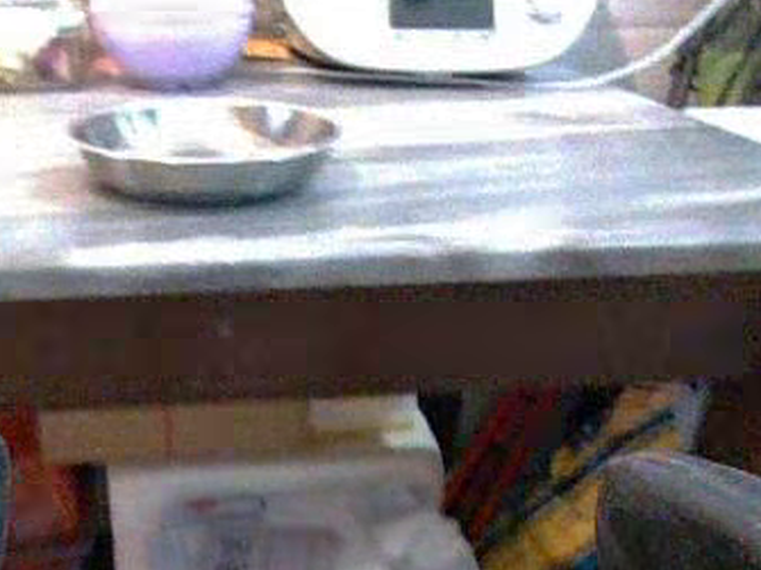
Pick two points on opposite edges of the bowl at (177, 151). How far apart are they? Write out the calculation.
Physical size ≈ 13.0 cm
Opposite edges: (82, 151), (330, 151)
Apparent size = 330 - 82 = 248 px
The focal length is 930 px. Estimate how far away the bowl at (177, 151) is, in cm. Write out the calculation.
Distance = focal length * physical size / apparent size = 930 * 13.0 / 248 = 48.8 cm
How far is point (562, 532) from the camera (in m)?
0.974
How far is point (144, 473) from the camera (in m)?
1.017
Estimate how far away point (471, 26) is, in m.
0.784
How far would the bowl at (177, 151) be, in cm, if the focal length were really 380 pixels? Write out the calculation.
Distance = focal length * physical size / apparent size = 380 * 13.0 / 248 = 19.9 cm
